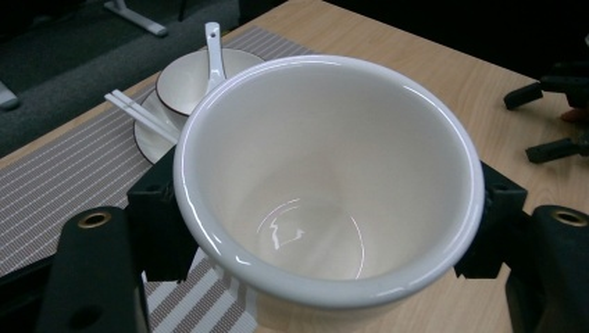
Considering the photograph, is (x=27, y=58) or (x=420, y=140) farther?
(x=27, y=58)

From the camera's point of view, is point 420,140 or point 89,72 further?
point 89,72

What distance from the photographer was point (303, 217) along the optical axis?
12.8 centimetres

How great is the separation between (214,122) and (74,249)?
4.5 cm

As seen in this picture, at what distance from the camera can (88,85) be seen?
144.9cm

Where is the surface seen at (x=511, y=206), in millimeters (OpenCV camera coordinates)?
(55, 10, 76)

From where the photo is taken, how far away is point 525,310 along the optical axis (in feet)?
0.223

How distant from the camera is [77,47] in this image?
1.626 meters

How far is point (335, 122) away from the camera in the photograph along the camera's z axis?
10.8 centimetres

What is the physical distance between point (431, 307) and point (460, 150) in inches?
8.42

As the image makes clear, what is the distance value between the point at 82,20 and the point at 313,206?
90.44 inches

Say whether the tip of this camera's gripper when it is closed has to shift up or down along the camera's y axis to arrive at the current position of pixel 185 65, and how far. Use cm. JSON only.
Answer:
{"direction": "up", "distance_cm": 10.3}

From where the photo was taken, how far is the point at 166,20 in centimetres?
184.0

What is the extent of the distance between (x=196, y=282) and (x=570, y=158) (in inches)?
17.07

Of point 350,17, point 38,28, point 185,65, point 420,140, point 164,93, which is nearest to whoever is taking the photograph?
point 420,140

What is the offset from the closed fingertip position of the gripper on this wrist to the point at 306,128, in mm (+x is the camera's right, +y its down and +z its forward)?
(0, -9, 2)

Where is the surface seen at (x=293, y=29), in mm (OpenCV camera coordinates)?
(-1, -232, 509)

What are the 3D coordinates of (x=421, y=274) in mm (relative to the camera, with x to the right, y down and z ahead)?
(25, 22, 60)

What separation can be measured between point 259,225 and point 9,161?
346 mm

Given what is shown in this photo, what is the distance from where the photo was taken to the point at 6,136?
1.238m

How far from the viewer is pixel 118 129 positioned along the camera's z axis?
351 mm

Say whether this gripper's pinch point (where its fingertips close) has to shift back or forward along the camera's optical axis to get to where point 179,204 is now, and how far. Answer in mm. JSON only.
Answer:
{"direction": "back", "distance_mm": 40}

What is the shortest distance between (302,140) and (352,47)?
1.371ft

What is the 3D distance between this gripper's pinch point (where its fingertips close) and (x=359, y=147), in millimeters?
19

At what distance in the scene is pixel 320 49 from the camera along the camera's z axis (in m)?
0.474

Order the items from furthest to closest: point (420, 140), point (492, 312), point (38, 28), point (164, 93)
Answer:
point (38, 28), point (164, 93), point (492, 312), point (420, 140)

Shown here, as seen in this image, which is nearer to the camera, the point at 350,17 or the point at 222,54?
the point at 222,54
